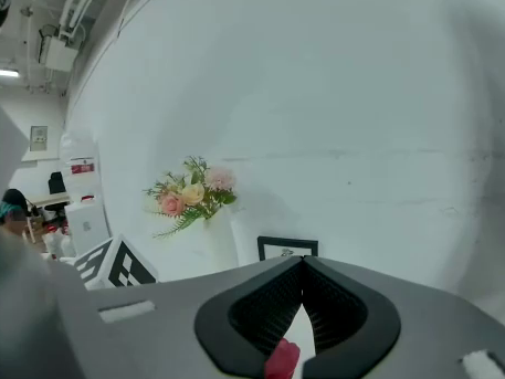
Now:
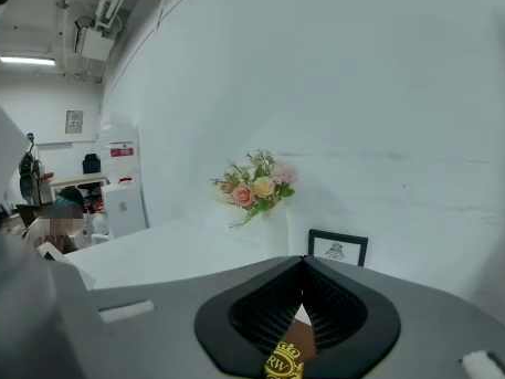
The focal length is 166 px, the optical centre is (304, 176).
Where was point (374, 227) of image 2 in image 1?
[322, 228]
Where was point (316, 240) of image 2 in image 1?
[266, 247]
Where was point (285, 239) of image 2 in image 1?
[233, 248]
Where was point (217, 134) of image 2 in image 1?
[166, 143]
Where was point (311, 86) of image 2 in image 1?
[249, 88]
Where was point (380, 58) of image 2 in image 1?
[318, 53]
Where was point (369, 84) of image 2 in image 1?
[306, 80]
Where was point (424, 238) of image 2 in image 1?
[379, 236]
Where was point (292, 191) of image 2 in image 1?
[233, 197]
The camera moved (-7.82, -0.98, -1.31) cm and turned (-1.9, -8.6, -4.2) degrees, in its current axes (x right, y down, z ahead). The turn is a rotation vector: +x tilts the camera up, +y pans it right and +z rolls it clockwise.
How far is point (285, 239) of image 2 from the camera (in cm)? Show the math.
Match in image 1: (233, 248)
Lens distortion: too large to triangulate
Estimated depth ≈ 39.3 cm
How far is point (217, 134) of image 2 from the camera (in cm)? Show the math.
Match in image 1: (166, 143)
Lens distortion: too large to triangulate
Estimated depth ≈ 54.0 cm
